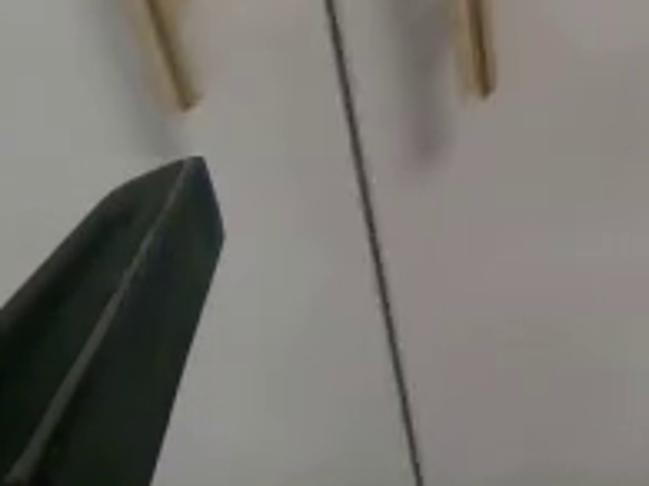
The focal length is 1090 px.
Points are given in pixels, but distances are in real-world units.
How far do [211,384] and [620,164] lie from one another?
7.28 inches

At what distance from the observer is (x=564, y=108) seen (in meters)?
0.32

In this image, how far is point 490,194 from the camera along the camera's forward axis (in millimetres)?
351

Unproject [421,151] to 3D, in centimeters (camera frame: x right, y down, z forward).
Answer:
(3.1, -2.9, 34.0)

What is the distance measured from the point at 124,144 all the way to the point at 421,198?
0.303 ft

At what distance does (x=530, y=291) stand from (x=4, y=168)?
0.18 meters

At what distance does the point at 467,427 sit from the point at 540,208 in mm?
129

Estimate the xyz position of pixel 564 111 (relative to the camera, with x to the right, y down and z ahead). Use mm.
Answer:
(73, -40, 324)

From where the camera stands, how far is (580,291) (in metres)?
0.38

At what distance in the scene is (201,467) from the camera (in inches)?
18.79

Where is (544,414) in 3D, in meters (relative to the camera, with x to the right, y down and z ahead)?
(0.090, 0.071, 0.439)

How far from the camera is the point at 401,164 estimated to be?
0.35m

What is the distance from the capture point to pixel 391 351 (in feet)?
1.36

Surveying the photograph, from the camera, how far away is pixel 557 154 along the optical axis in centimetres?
33.6

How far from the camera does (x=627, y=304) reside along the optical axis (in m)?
0.39

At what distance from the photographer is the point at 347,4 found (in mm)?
304

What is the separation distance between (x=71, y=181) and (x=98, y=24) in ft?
0.20
